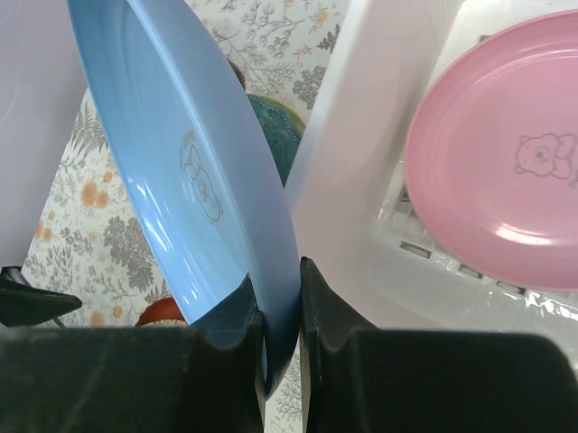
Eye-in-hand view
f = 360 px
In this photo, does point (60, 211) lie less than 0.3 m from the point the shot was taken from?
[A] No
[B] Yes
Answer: A
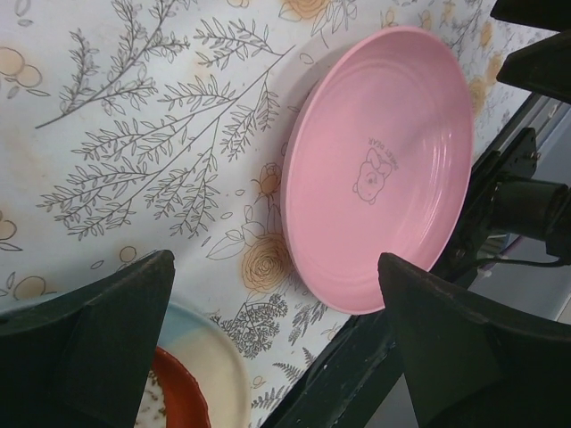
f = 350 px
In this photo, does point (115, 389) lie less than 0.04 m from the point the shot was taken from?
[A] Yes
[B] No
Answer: B
